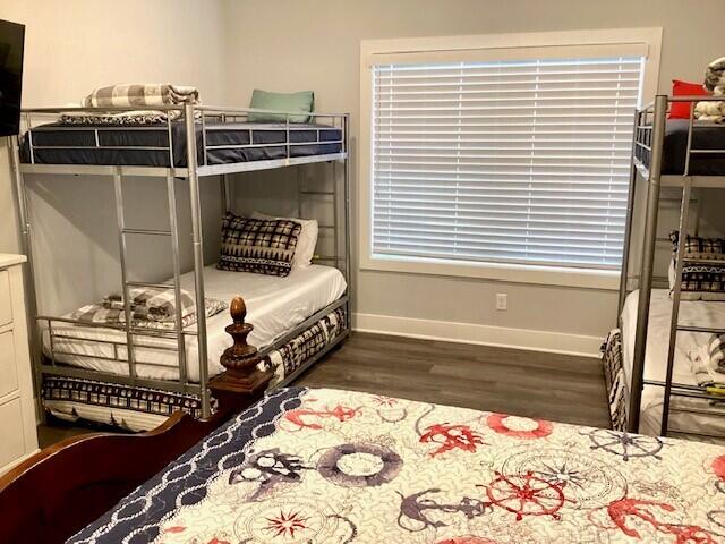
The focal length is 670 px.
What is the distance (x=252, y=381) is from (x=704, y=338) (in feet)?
6.99

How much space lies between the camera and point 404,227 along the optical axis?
15.2 ft

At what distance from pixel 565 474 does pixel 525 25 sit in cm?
325

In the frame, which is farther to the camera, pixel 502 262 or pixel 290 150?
pixel 502 262

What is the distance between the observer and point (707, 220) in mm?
3875

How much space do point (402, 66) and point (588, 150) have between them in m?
1.31

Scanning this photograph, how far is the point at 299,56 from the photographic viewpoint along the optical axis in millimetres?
4559

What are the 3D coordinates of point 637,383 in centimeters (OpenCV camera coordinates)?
(103, 42, 250)

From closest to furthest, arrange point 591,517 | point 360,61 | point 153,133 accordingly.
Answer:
point 591,517
point 153,133
point 360,61

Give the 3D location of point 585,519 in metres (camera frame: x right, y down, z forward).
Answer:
(0.44, 0.49, 1.31)

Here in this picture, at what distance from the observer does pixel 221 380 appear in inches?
74.1

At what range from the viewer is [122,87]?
2963 millimetres

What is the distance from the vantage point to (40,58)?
10.5 ft

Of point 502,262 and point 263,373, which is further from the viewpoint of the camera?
point 502,262

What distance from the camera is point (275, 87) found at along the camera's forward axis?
15.3 ft

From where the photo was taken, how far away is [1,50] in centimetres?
271

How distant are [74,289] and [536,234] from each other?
9.13ft

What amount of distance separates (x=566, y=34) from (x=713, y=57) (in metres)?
0.81

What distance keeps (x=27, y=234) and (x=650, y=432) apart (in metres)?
2.83

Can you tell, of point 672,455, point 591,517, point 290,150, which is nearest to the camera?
point 591,517

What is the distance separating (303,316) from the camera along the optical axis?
3.98 metres

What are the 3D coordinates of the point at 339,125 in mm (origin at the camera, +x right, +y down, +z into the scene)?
(-158, -997, 4527)

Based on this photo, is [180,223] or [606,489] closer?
[606,489]
